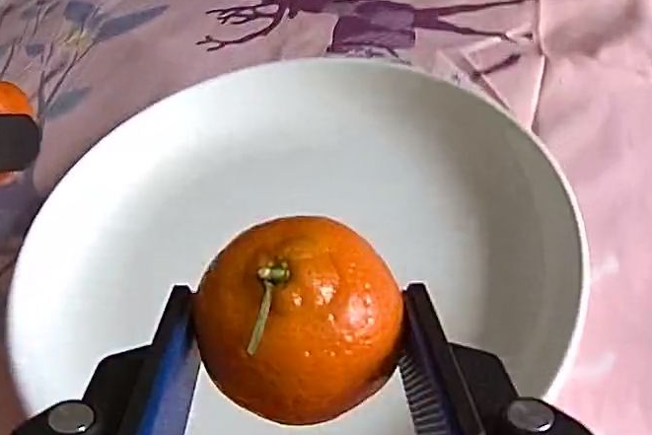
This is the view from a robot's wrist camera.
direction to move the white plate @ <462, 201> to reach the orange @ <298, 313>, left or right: left
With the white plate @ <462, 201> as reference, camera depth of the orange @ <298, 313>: closer.
